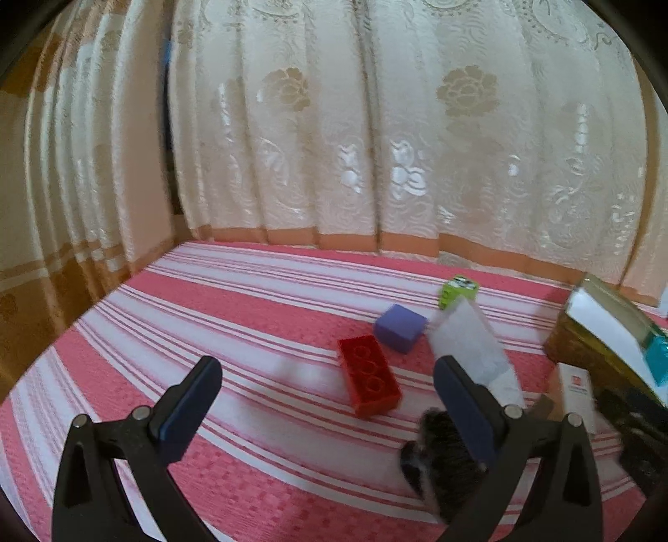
Prompt: Along the viewing direction, how far away is the spot at <325, 503>?
A) 1.091 metres B) 0.239 metres C) 0.112 metres D) 0.510 metres
Response: C

Prompt: What depth does the camera see the spot at <458, 86> at?
A) 0.237 metres B) 0.416 metres
Response: A

Prompt: Need depth of the spot at <266, 254> from the camera.
A) 0.257 metres B) 0.163 metres C) 0.103 metres D) 0.407 metres
Response: D

Prompt: The spot at <229, 218> further away than the spot at <159, 419>?
A) No B) Yes
Response: B

Prompt: Please identify which of the spot at <129, 425> and the spot at <261, 341> is nearest the camera.
A) the spot at <261, 341> B) the spot at <129, 425>
Response: B

